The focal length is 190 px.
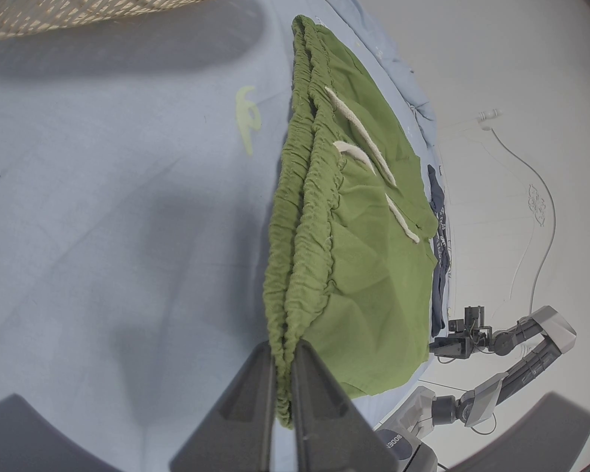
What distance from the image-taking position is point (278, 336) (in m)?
0.081

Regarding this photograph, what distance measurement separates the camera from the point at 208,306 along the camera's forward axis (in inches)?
3.44

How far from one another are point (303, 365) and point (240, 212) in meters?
0.083

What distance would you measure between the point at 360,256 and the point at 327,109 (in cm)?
11.8

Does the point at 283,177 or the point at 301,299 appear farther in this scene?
the point at 283,177

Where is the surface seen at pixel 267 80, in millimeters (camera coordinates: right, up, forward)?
(-21, 128, 132)

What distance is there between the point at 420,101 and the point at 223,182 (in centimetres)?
101.6

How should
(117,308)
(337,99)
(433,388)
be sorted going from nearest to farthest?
(117,308), (337,99), (433,388)

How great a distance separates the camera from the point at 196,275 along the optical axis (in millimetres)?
85

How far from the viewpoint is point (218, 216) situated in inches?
3.81

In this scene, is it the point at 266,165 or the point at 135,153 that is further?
the point at 266,165

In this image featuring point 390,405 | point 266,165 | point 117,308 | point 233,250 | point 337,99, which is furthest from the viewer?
point 390,405

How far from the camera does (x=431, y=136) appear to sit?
80.0cm

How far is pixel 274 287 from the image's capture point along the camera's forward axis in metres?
0.090

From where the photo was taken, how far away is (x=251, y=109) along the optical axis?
119mm

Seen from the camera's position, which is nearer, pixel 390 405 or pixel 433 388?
pixel 390 405

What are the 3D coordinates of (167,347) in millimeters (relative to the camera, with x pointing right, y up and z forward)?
(-59, -52, 70)

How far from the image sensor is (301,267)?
0.091 metres

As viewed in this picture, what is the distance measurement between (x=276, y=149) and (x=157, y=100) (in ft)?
0.268

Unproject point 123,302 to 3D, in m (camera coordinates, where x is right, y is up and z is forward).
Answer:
(-0.072, -0.028, 0.061)

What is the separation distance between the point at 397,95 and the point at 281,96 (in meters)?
0.669

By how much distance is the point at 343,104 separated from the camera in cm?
14.7
